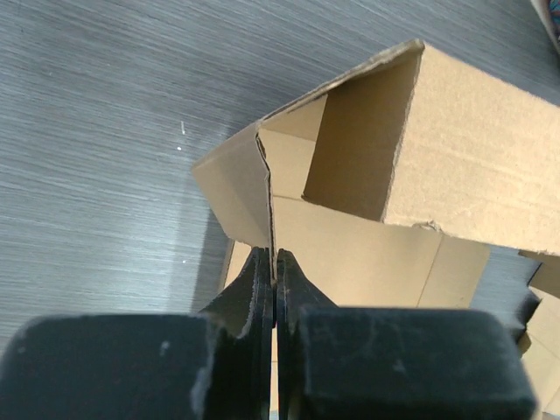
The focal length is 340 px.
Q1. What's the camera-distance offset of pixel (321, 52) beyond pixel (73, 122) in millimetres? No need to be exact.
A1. 56

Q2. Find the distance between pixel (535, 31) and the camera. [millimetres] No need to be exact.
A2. 399

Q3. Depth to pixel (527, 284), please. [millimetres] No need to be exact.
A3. 497

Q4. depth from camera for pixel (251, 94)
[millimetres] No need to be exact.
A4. 302

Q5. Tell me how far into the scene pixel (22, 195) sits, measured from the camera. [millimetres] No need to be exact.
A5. 259

